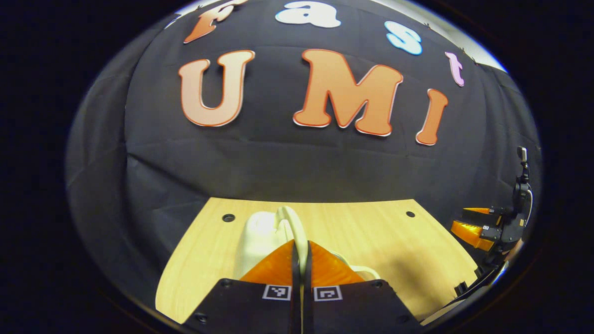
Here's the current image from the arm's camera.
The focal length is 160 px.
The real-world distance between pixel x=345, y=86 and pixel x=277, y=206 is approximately 635 mm.
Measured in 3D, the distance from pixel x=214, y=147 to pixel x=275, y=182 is 307 mm.
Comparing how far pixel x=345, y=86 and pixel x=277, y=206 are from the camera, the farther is pixel x=277, y=206.
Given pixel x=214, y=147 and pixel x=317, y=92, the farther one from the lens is pixel x=214, y=147.
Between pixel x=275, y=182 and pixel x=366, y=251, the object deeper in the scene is pixel x=275, y=182.
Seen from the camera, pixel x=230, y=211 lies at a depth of 652 mm.
